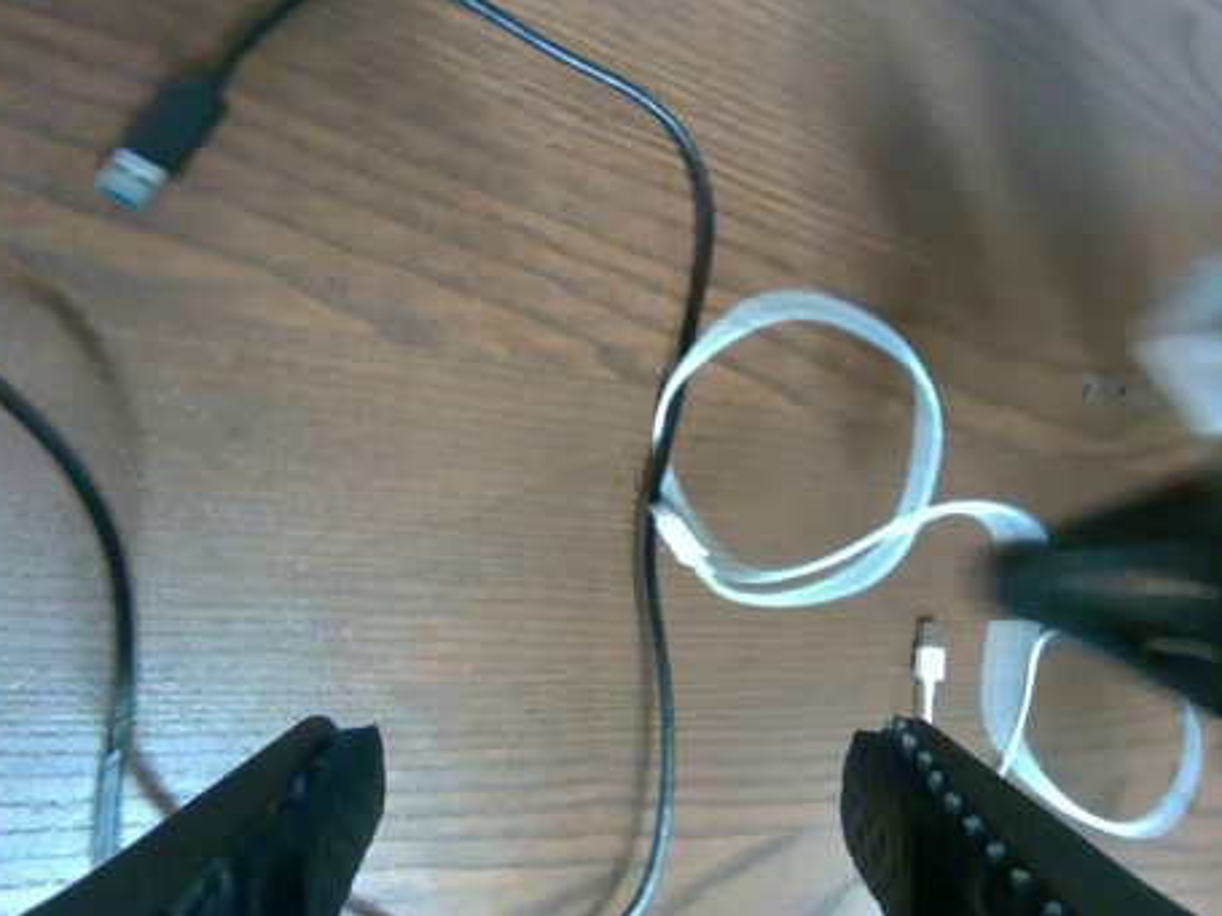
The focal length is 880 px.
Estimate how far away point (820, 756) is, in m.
0.38
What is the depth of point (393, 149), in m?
0.28
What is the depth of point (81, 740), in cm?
23.6
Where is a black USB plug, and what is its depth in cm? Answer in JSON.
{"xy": [175, 122], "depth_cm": 24.2}
